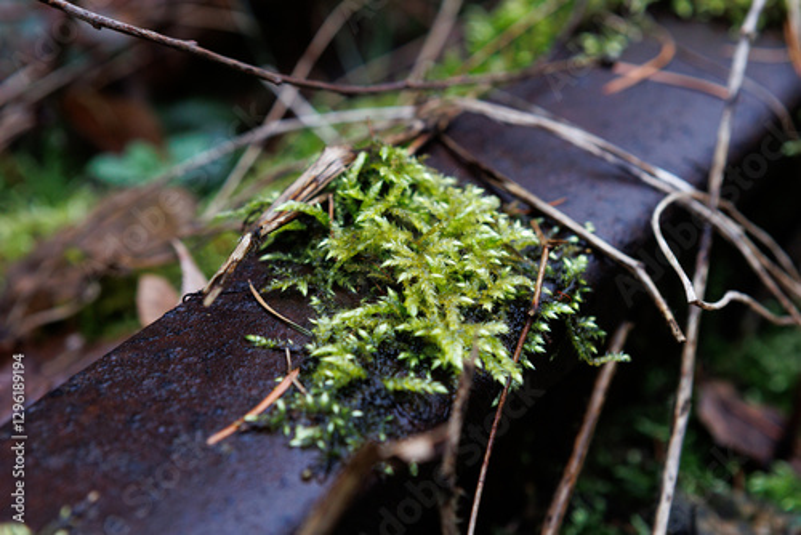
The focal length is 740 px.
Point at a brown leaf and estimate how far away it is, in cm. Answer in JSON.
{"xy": [739, 422], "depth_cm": 24.8}
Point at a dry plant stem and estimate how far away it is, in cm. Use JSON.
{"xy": [574, 229], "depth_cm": 17.6}
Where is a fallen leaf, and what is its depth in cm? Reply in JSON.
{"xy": [154, 298], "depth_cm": 22.2}
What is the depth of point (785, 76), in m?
0.236
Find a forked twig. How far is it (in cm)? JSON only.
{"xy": [277, 217], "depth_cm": 16.8}
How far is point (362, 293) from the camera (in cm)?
15.7
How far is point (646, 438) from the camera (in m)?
0.236
